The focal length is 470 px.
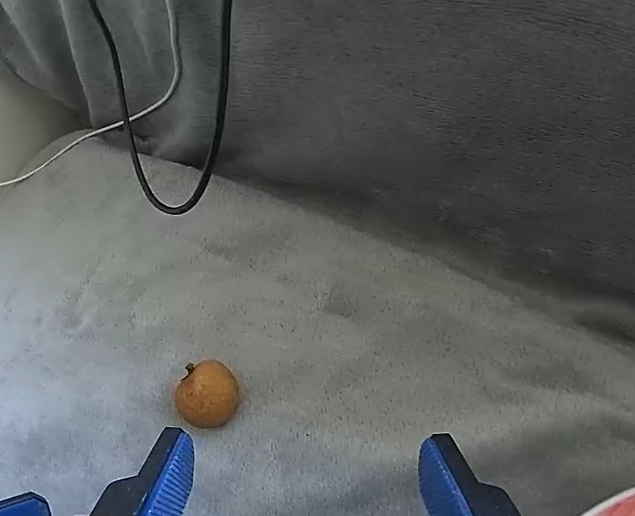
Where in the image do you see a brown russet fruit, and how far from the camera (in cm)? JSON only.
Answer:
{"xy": [207, 394], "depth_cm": 18.4}

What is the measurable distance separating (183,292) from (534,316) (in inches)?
6.72

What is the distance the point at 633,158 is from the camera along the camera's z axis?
5.04 inches

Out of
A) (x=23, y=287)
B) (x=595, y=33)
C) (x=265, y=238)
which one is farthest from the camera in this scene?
(x=23, y=287)

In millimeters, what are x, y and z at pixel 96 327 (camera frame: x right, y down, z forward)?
(-121, 36, 235)

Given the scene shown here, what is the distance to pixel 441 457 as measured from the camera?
0.097 m

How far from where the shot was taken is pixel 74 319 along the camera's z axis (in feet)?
0.794

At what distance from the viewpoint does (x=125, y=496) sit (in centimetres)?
7.9

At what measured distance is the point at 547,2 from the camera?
4.15 inches

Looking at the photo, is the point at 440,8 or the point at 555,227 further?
the point at 555,227

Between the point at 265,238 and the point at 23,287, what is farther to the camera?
the point at 23,287

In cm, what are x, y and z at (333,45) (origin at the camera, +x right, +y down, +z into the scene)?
(0.7, -8.2, 16.7)

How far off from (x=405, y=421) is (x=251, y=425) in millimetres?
67

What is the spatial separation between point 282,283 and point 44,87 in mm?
253

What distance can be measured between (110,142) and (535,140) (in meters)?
0.284

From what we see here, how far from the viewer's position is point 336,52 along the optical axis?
0.559 ft

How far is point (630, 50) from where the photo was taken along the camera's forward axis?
10.0cm

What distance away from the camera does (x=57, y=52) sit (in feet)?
0.856
